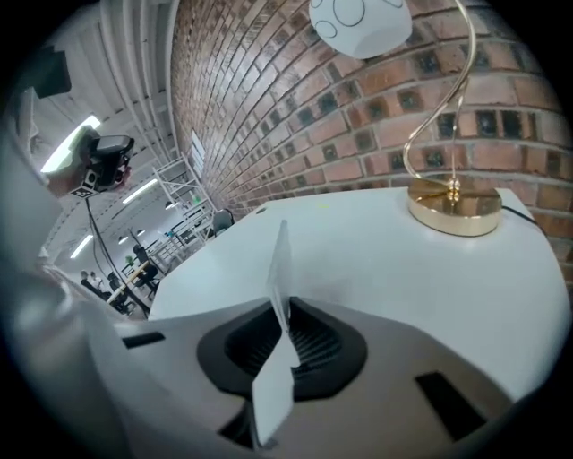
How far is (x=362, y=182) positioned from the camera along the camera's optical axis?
0.332m

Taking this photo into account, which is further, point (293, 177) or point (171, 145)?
point (171, 145)

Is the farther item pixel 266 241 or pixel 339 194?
pixel 339 194

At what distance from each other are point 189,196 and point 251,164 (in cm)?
263.0

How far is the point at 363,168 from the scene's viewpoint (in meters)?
0.304

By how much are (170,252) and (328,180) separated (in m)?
4.776

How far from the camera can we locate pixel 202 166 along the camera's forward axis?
144.2 centimetres

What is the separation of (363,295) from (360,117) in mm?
348

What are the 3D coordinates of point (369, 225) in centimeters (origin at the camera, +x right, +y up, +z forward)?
(13.5, 0.4, 19.8)

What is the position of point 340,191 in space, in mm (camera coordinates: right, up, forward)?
(172, 114, 400)

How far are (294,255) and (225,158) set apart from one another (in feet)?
3.086

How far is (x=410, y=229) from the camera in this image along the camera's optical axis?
0.147 m

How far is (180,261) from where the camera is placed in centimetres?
345.4

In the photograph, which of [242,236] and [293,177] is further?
[293,177]

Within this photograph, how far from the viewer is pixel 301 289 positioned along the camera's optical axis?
160 millimetres

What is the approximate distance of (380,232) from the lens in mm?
174

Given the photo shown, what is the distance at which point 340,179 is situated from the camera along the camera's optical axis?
0.376 metres
